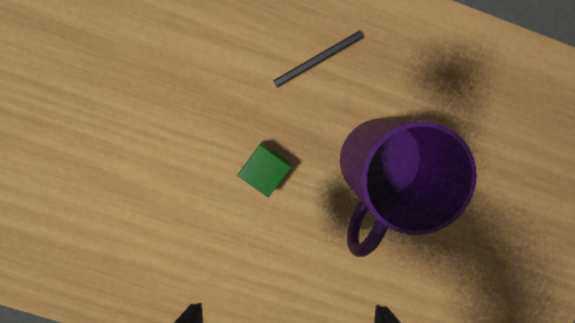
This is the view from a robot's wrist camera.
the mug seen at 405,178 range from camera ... 34.0 centimetres.
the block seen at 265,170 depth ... 31.0 centimetres.
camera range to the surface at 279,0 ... 32.3 centimetres.
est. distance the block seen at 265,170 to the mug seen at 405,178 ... 12.6 centimetres.
